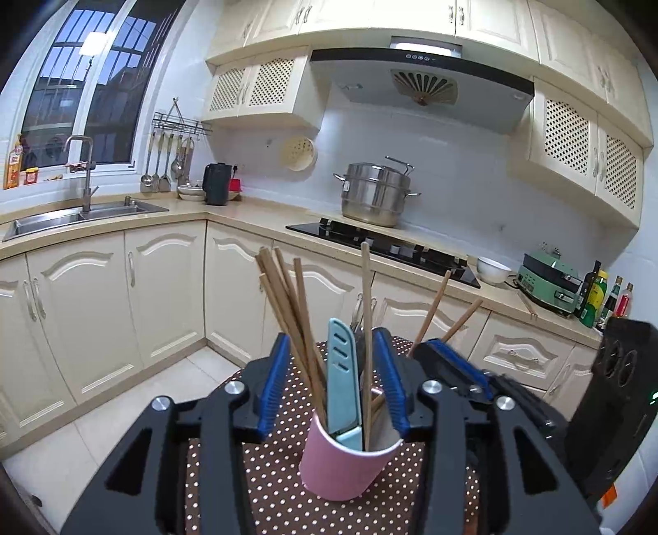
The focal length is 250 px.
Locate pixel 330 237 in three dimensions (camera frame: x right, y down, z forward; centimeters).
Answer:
(-0.3, -14.7, 96.5)

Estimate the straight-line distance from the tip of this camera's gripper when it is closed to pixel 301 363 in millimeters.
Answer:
59

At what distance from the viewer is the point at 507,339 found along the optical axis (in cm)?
67.0

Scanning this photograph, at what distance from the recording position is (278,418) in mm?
277

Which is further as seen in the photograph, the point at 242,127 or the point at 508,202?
the point at 242,127

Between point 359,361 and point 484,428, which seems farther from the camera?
point 359,361

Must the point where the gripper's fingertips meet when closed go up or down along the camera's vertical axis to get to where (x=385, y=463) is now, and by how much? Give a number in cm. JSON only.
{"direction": "down", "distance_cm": 12.5}

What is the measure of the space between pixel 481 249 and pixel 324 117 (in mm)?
1164

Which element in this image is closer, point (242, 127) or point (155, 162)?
point (155, 162)

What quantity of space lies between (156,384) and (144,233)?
2.350 ft

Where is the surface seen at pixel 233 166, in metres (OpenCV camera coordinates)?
(-0.710, -0.797, 1.628)

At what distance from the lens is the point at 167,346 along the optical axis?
1031 mm

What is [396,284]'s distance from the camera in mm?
792

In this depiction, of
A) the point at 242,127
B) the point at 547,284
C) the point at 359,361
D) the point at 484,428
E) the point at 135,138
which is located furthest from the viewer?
the point at 242,127

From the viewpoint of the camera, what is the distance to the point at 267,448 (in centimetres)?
23.2

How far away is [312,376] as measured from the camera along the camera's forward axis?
17.7 centimetres

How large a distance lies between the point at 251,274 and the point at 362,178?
1.963 feet

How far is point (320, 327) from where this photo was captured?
939mm

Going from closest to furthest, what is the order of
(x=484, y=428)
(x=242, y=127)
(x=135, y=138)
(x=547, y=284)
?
(x=484, y=428) → (x=547, y=284) → (x=135, y=138) → (x=242, y=127)

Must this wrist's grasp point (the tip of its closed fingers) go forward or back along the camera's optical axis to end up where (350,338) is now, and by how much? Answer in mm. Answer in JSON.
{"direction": "forward", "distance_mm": 53}

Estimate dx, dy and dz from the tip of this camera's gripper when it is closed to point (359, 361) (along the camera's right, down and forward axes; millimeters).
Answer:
(25, 40, 81)

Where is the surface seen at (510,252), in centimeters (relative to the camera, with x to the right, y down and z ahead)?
(92.8, -11.7, 106.9)

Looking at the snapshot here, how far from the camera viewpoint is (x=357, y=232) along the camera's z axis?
99.0cm

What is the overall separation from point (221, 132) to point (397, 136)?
1.22 metres

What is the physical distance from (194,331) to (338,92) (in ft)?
5.25

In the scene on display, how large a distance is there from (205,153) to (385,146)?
1.20 metres

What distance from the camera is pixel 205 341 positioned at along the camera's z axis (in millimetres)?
1282
